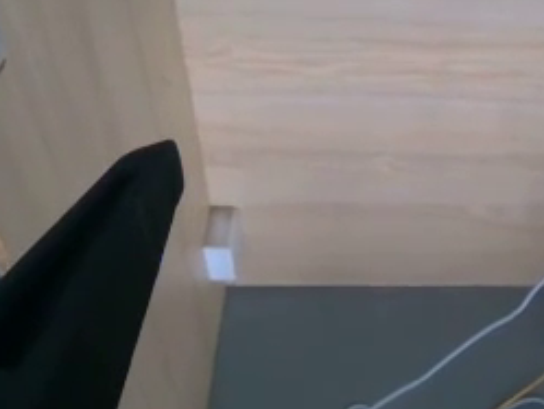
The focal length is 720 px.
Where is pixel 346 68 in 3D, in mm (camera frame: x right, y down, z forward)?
(90, -157, 853)

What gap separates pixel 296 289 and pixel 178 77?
0.451 m

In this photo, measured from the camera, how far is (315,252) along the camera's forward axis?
1.094m

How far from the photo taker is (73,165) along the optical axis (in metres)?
0.524

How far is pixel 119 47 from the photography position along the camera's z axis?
0.623 metres

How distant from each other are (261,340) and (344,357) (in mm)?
127

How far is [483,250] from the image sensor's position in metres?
1.079

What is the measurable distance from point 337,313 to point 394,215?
7.60 inches

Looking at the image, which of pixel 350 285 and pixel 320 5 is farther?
pixel 350 285

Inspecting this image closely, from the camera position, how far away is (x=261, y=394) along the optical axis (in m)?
1.060

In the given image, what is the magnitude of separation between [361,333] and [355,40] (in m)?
0.472

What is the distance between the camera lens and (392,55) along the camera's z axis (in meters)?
0.835

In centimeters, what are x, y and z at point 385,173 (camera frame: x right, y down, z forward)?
(15.6, -3.9, 97.2)

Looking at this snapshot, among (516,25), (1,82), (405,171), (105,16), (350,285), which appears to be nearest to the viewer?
(1,82)

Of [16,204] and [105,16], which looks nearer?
[16,204]

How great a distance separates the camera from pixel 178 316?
853 millimetres

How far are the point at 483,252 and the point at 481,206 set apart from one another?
102 millimetres

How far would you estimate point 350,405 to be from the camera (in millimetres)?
1036

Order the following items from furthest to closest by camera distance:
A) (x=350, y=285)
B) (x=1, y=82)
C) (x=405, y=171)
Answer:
(x=350, y=285) > (x=405, y=171) > (x=1, y=82)

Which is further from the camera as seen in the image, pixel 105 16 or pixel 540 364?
pixel 540 364

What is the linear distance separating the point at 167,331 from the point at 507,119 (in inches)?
18.86

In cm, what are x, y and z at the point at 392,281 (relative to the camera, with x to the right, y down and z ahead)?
(19.3, 12.3, 113.8)

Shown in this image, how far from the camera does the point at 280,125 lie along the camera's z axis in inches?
36.31
